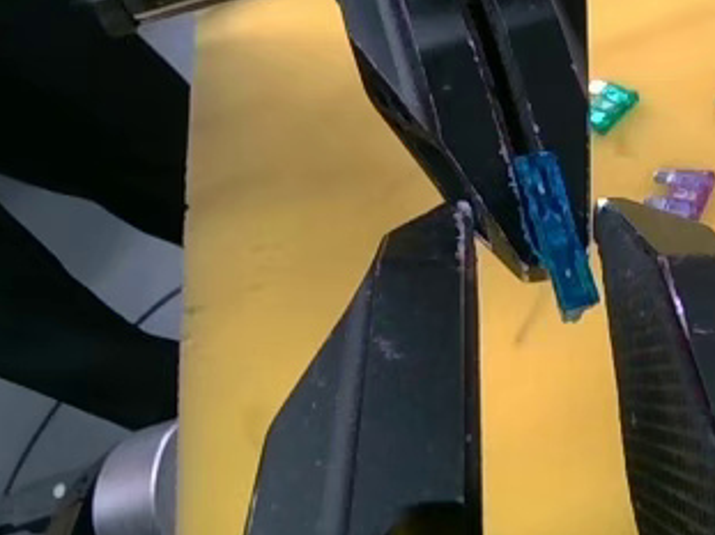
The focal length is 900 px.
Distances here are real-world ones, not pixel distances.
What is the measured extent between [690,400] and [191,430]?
268 millimetres

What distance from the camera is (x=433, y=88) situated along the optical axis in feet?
0.353

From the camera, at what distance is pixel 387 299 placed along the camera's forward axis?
0.076 metres

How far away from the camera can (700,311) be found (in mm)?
70

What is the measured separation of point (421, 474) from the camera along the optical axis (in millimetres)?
63

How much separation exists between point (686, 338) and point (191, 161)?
1.089 ft

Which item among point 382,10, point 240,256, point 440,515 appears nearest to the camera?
point 440,515

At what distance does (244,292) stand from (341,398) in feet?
0.882

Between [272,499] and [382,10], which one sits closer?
[272,499]

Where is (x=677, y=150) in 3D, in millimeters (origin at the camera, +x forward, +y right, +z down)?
(279, 102, -37)

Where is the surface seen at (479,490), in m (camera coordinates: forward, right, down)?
(0.063, 0.008, 0.015)

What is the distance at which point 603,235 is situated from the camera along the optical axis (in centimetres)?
9.8

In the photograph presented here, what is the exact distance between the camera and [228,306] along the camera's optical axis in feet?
1.103

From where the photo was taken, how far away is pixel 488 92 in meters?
0.107

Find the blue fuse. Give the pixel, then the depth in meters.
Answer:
(552, 228), 0.097 meters

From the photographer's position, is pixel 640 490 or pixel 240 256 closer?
pixel 640 490

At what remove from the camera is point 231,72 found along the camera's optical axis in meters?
0.403
